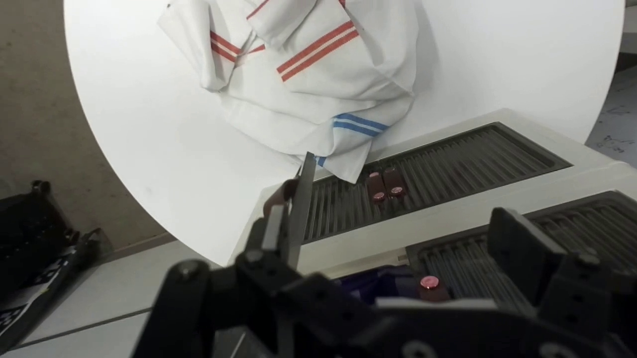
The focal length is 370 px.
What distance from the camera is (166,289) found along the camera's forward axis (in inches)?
3.90

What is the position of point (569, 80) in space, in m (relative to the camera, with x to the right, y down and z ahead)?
(0.437, -0.173, 0.636)

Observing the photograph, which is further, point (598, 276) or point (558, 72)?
point (558, 72)

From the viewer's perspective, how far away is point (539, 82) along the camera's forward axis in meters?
0.64

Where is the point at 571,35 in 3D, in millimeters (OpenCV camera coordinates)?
(421, -240, 607)

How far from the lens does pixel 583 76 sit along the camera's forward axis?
63.4 cm

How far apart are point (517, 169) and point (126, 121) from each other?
658 millimetres

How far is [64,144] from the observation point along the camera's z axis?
4.985 feet

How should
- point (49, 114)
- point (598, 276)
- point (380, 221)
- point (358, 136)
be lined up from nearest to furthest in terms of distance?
point (598, 276)
point (380, 221)
point (358, 136)
point (49, 114)

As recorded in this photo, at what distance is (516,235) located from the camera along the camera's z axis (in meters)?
0.14

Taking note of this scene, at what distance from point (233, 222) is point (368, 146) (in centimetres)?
32.9

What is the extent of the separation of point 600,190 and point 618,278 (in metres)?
0.28

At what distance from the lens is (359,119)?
589 mm

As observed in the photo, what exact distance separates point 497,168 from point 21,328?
1627 millimetres

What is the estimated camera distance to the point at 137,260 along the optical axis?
153.2 centimetres

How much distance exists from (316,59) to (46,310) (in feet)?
4.94

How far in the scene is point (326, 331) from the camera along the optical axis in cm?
8.2

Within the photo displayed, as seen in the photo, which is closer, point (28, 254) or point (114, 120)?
point (114, 120)

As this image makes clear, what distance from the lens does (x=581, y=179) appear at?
1.178ft

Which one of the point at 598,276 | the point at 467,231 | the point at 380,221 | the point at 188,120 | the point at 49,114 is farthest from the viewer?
the point at 49,114

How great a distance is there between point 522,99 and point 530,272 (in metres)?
0.62

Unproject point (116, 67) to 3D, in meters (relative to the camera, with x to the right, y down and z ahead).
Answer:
(-0.360, -0.200, 0.652)

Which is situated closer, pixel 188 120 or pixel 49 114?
pixel 188 120
